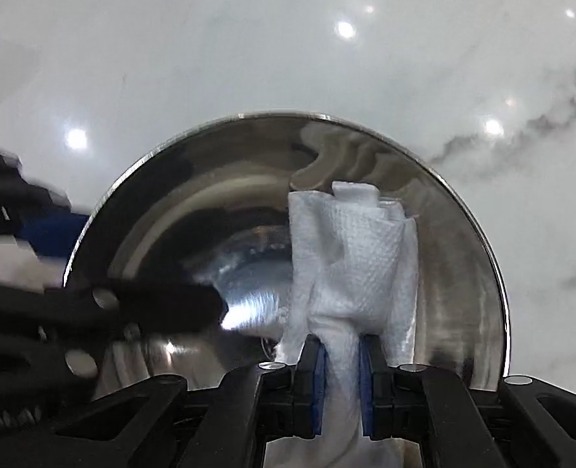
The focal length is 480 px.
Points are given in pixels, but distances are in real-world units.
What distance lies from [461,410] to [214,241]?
3.70 inches

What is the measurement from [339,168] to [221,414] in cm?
8.2

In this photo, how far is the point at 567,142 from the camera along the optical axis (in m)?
0.20

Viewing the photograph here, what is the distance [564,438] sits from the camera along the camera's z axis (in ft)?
0.20

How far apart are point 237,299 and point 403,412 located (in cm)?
7.5

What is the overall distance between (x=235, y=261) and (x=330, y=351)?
4.3 centimetres

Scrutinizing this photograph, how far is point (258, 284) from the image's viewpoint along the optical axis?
6.03 inches

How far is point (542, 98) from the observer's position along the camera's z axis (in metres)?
0.21

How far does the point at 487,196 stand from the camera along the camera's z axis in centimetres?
20.0

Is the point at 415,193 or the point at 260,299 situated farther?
the point at 260,299

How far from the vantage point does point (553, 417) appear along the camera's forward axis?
7.2cm

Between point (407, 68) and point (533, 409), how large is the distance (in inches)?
7.26

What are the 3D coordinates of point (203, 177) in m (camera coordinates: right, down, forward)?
(-0.024, -0.016, 0.137)

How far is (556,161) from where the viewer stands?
0.666 ft

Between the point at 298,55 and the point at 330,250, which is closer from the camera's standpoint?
the point at 330,250

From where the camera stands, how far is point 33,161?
21.5 cm

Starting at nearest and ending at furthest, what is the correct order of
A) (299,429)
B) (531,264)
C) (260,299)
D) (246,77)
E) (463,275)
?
(299,429) < (463,275) < (260,299) < (531,264) < (246,77)

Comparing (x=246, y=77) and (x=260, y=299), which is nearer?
(x=260, y=299)

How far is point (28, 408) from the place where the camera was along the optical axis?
81 mm

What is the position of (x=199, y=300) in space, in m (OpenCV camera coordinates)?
(-0.026, 0.019, 0.140)

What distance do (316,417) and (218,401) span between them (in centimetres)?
2.4

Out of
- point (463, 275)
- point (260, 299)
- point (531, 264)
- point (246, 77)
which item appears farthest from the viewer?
point (246, 77)

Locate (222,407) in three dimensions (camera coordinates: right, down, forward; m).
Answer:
(-0.012, 0.030, 0.080)
